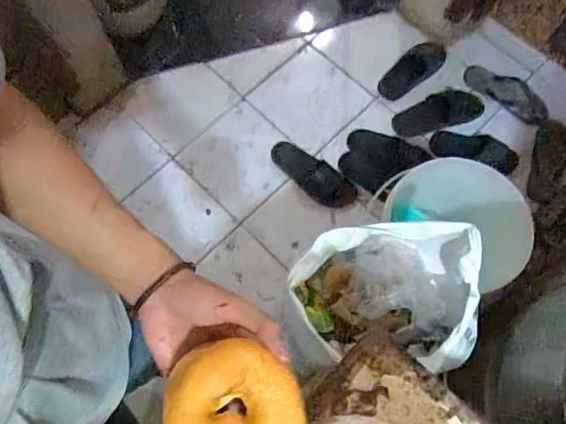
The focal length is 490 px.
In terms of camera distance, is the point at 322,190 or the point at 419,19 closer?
the point at 322,190

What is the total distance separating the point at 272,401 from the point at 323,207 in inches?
46.64

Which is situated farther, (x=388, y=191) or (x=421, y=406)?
(x=388, y=191)

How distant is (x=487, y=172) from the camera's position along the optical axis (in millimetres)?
1195

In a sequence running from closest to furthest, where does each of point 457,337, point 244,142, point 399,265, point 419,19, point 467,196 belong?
1. point 457,337
2. point 399,265
3. point 467,196
4. point 244,142
5. point 419,19

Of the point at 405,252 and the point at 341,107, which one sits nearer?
the point at 405,252

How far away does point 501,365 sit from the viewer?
0.970 metres

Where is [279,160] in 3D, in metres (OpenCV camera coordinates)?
(-0.010, -0.159, 1.536)

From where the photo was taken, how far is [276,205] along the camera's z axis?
4.989 ft

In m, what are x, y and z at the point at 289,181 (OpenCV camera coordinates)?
(0.021, -0.095, 1.537)

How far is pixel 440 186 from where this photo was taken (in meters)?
1.283

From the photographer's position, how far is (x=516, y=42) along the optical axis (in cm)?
178.6

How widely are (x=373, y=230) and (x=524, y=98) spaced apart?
1034 mm

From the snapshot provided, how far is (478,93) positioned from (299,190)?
67.9 centimetres

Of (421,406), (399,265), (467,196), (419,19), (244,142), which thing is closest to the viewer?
(421,406)

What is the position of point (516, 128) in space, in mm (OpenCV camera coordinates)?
(766, -275, 1642)

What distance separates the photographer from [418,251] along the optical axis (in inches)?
40.23

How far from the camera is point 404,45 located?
1.741m

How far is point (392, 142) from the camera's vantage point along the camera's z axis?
63.35 inches

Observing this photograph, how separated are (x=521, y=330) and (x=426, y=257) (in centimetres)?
24.2

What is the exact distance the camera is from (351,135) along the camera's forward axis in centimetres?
163.3

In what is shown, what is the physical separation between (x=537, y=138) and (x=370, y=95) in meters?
0.559

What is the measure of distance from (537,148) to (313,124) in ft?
2.427
